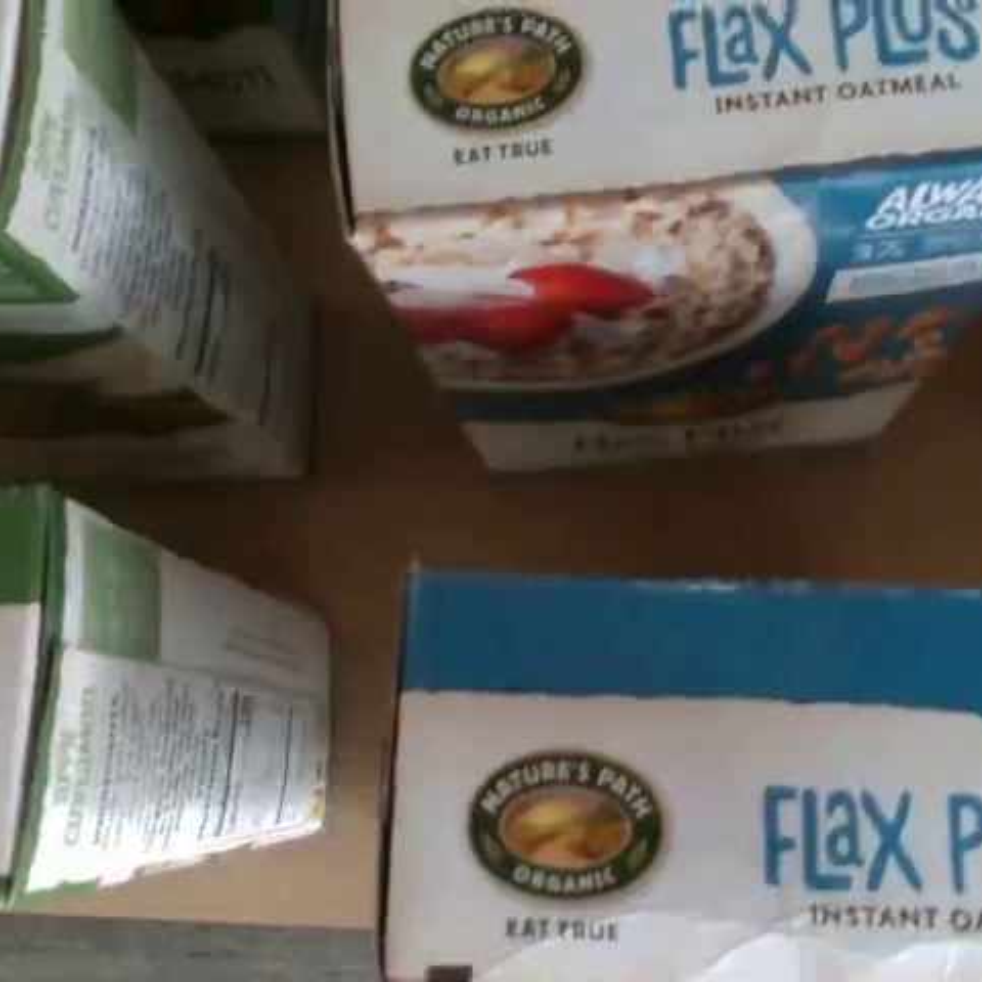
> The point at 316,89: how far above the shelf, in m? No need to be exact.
About 0.03 m.
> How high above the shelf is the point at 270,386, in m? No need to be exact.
About 0.05 m.
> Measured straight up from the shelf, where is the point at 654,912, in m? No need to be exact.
About 0.20 m.
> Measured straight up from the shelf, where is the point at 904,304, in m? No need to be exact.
About 0.14 m.
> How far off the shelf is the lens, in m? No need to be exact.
About 0.39 m.
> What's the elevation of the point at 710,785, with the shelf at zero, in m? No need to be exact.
About 0.20 m.
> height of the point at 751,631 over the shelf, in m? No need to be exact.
About 0.20 m.
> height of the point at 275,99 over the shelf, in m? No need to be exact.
About 0.03 m.
